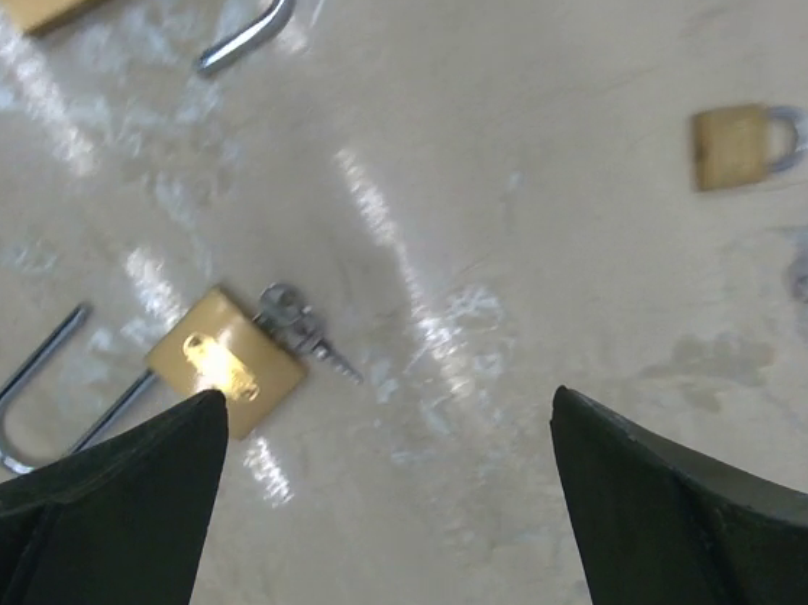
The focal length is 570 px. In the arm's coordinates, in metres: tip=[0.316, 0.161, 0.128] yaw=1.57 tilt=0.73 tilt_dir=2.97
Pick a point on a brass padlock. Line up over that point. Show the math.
Brass padlock: at (731, 135)
Spot straight below the gripper: (354, 329)
Offset right in the picture ≈ 0.177 m
Offset up in the picture ≈ 0.089 m
Picture right, in the arm's axes = (cos(yaw), sin(yaw)) = (cos(1.57), sin(1.57)) = (0.001, 1.000)
Picture up, in the arm's axes = (-sin(yaw), cos(yaw)) = (-1.000, 0.001)
Move = offset right × picture right + offset up × picture up = 0.177 × (0.001, 1.000) + 0.089 × (-1.000, 0.001) = (-0.089, 0.177) m
Target = tip + move = (0.316, 0.161) + (-0.089, 0.177) = (0.227, 0.338) m
Length of the move = √((-0.089)² + 0.177²) = 0.198 m
Lined up to begin with (within 0.02 m)? 0.198 ≥ 0.02, so no
